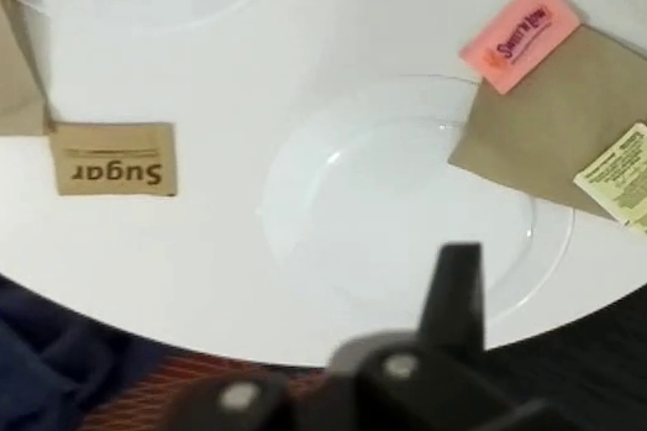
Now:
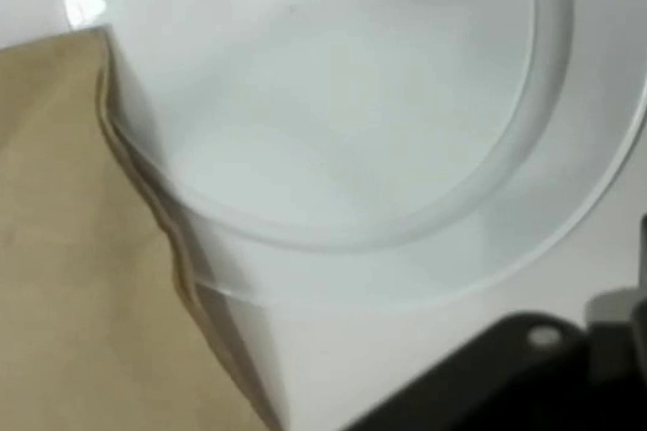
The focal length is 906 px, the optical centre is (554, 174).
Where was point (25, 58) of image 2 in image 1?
out of view
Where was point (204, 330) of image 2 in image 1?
[8, 20]
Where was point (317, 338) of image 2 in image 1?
[79, 40]
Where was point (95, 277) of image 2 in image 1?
out of view
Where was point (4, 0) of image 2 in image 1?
out of view
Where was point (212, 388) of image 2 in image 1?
[5, 58]
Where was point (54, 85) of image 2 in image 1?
out of view
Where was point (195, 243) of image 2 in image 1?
out of view
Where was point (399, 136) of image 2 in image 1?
out of view
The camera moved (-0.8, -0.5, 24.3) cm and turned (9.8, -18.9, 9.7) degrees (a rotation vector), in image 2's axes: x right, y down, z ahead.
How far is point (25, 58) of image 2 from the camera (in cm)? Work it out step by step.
Same point in image 1: out of view, so can't triangulate
Depth by eye: about 23.5 cm
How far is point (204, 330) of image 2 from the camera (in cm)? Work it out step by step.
Same point in image 1: (8, 20)
Lens distortion: small
Corrected for the turn = (8, 20) rotated by (-9.8, 18.9, -9.7) degrees = (357, 245)
Parallax in x = 357 - 204 = 153 px
Pixels from centre = 357 - 554 = -197 px
Depth = (focal length * move right - pixels from centre * move ahead) / parallax = (906 * (-0.8) - (-197) * 24.3) / 153 = (-724.8 - (-4787.1)) / 153 = 4062.3 / 153 = 26.6 cm
